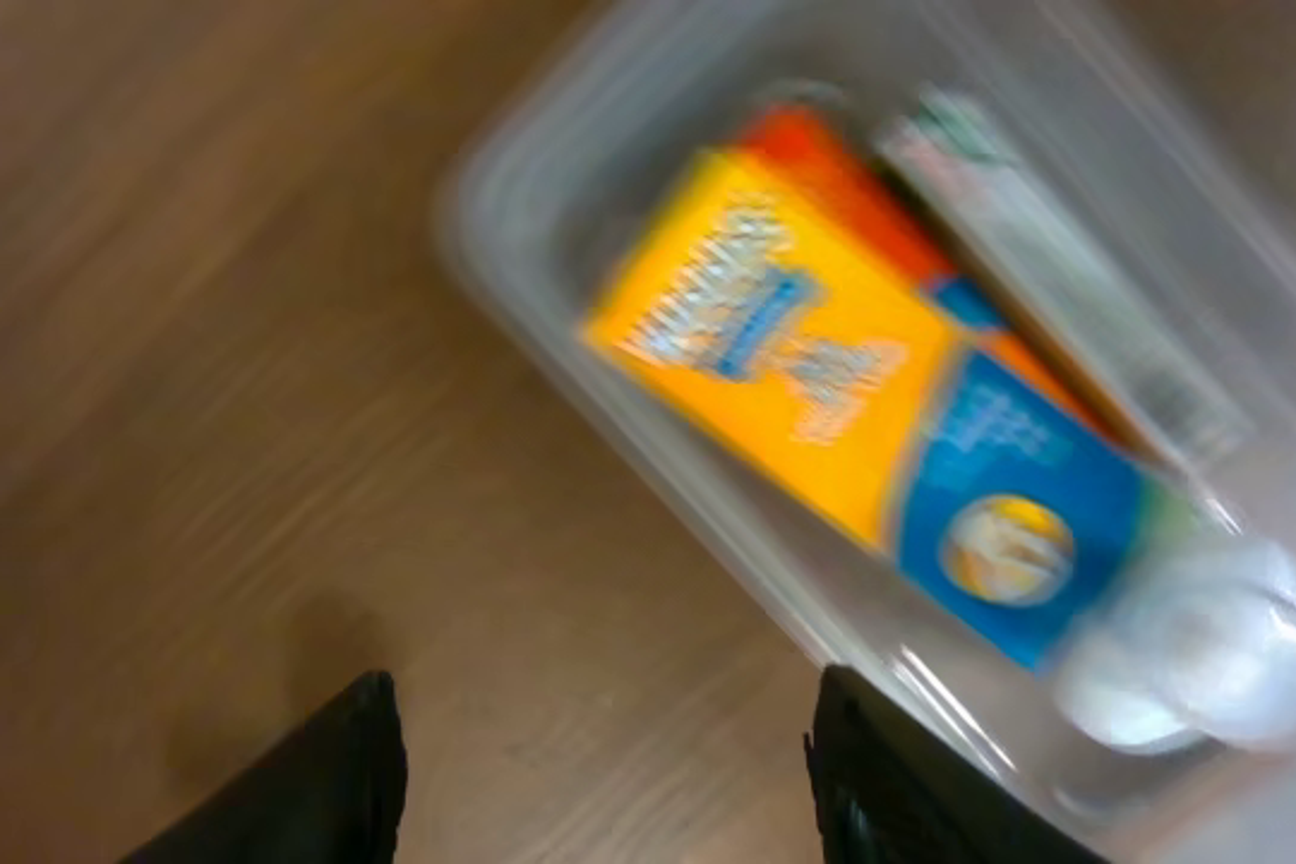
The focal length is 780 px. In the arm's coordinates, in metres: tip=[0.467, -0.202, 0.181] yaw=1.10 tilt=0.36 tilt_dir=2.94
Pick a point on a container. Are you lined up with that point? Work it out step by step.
Container: at (673, 68)
Going straight down, the gripper lands at: (664, 473)
Offset right in the image ≈ 0.001 m
Offset up in the image ≈ 0.140 m
Image right, in the arm's axes = (cos(yaw), sin(yaw)) = (cos(1.10), sin(1.10)) = (0.454, 0.891)
Image up, in the arm's axes = (-sin(yaw), cos(yaw)) = (-0.891, 0.454)
Move = offset right × image right + offset up × image up = 0.001 × (0.454, 0.891) + 0.140 × (-0.891, 0.454) = (-0.124, 0.064) m
Target = tip + move = (0.467, -0.202) + (-0.124, 0.064) = (0.343, -0.138) m
Length of the move = √((-0.124)² + 0.064²) = 0.140 m
Lined up (within 0.02 m)? 0.140 ≥ 0.02, so no
